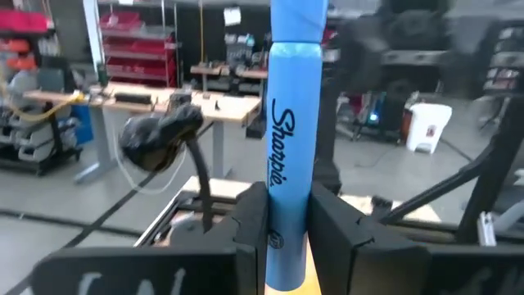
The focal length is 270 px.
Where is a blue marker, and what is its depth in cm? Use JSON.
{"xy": [297, 16], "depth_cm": 7.5}
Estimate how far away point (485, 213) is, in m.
0.595
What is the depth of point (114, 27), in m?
4.396
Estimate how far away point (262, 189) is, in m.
0.097
